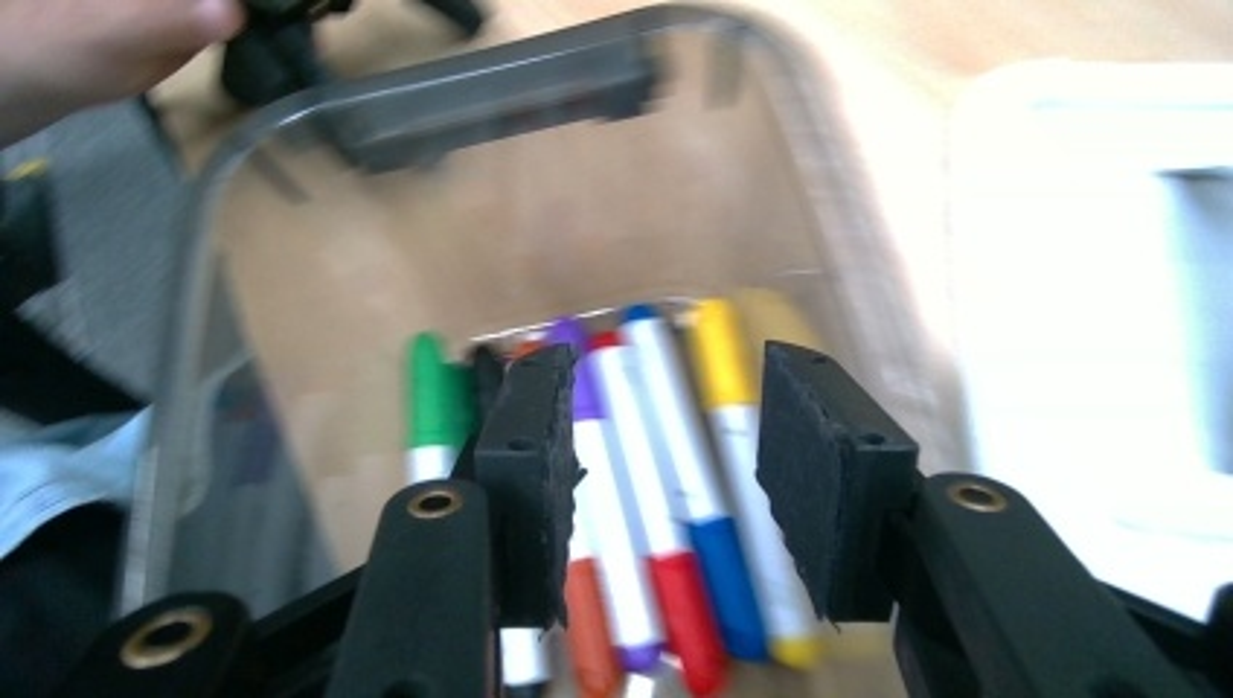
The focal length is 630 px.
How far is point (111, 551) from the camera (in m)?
0.26
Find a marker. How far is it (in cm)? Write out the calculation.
Position in the image: (649, 338)
Endpoints: (636, 305), (752, 659)
Size in pixels = √((752 - 636)² + (659 - 305)²) = 373 px
Physical size ≈ 13.5 cm
Distance from the camera = focal length · physical size / size in pixels = 630 · 13.5 / 373 = 22.8 cm
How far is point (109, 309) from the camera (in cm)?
107.5
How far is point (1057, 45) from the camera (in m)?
0.29
